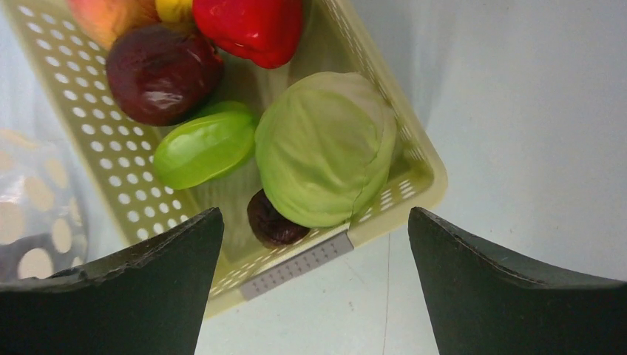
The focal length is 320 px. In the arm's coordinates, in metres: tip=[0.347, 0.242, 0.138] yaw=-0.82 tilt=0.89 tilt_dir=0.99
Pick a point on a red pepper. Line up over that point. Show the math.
Red pepper: pixel (253, 27)
Going straight down, the gripper lands at: (328, 208)
Error right in the picture ≈ -0.056 m
Error up in the picture ≈ 0.113 m
Picture right, in the arm's axes = (cos(yaw), sin(yaw)) = (cos(-0.82), sin(-0.82)) = (0.682, -0.731)
Picture up, in the arm's axes = (-sin(yaw), cos(yaw)) = (0.731, 0.682)
Move = error right · picture right + error up · picture up = -0.056 · (0.682, -0.731) + 0.113 · (0.731, 0.682) = (0.044, 0.118) m
Target = tip + move = (0.347, 0.242) + (0.044, 0.118) = (0.391, 0.360) m
Distance to move = √(0.044² + 0.118²) = 0.126 m
Lined up to begin with (within 0.02 m)? 0.126 ≥ 0.02, so no
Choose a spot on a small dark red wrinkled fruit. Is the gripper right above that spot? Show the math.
Small dark red wrinkled fruit: pixel (164, 61)
Going straight down, the gripper lands at: (328, 208)
Error right in the picture ≈ -0.123 m
Error up in the picture ≈ 0.097 m
Picture right, in the arm's axes = (cos(yaw), sin(yaw)) = (cos(-0.82), sin(-0.82)) = (0.682, -0.731)
Picture up, in the arm's axes = (-sin(yaw), cos(yaw)) = (0.731, 0.682)
Move = error right · picture right + error up · picture up = -0.123 · (0.682, -0.731) + 0.097 · (0.731, 0.682) = (-0.013, 0.156) m
Target = tip + move = (0.347, 0.242) + (-0.013, 0.156) = (0.334, 0.398) m
Distance to move = √((-0.013)² + 0.156²) = 0.157 m
Lined up (within 0.02 m)? 0.157 ≥ 0.02, so no
